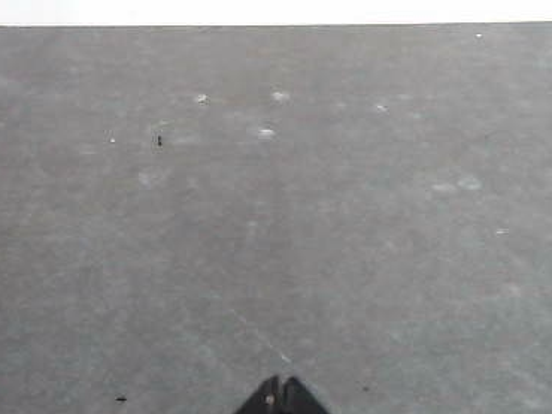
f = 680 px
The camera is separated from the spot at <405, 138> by 0.497 m.
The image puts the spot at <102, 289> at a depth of 0.337 m.
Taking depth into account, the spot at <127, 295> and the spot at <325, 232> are 0.118 m apart.
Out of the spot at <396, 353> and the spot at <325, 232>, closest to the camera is the spot at <396, 353>.
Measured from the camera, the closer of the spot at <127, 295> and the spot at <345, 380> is the spot at <345, 380>.
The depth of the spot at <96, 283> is 0.342 m.
